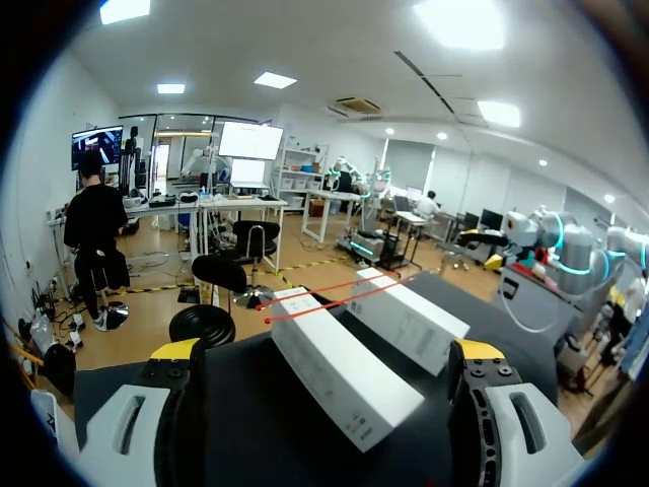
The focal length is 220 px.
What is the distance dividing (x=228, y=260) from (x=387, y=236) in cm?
221.3

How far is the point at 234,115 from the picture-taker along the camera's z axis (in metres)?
4.398

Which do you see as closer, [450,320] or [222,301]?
[450,320]

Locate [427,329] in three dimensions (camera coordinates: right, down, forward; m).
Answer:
(0.186, 0.148, 0.359)

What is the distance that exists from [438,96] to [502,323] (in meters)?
3.140

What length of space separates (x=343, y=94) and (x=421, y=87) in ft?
4.963

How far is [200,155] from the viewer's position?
2227 millimetres

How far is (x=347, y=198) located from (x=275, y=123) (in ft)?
9.178

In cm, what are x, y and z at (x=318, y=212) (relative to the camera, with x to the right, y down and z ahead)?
(-25.3, -93.4, 510.3)

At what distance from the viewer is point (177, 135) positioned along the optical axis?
378.0 centimetres

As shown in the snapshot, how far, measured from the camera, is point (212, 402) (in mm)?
226

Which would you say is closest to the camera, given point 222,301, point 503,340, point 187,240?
point 503,340

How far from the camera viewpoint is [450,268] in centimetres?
332.5

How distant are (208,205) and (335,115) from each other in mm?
4273

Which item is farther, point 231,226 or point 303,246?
point 231,226

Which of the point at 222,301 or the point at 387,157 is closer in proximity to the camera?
the point at 222,301

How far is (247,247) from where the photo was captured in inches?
53.16

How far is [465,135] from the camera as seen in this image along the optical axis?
3133mm

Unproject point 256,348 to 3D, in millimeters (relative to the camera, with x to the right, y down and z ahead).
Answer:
(-138, 182, 358)

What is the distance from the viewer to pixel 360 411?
7.66 inches

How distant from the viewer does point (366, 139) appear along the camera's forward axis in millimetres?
5627

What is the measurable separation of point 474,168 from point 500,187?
0.812 meters

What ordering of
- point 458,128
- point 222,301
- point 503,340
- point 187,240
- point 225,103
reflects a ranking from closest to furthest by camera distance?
1. point 503,340
2. point 222,301
3. point 187,240
4. point 458,128
5. point 225,103
